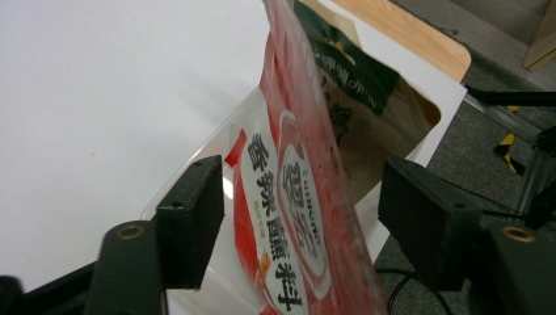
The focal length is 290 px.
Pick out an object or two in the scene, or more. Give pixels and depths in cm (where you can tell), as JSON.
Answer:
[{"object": "red packet", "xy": [289, 197]}, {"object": "brown packet", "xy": [370, 114], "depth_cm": 18.3}]

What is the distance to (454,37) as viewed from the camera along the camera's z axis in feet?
4.183

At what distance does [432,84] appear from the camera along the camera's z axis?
0.366 m

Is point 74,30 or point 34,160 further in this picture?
point 74,30

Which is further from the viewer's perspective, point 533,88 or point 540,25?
point 540,25

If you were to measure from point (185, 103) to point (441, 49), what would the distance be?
0.370 metres

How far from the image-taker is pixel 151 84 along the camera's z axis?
314 mm

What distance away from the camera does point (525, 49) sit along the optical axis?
1.303 m

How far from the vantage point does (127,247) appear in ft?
0.202

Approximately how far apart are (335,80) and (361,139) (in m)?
0.046

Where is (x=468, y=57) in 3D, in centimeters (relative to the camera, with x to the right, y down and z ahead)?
(28.3, -14.8, 41.8)

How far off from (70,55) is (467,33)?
154.3 centimetres

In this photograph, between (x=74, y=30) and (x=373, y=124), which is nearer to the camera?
(x=373, y=124)

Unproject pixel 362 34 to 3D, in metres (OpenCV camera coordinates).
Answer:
(0.114, -0.164, 0.380)

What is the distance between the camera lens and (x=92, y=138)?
285 mm

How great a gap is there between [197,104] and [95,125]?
0.343ft

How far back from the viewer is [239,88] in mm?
326

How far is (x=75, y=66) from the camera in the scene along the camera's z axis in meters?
0.311
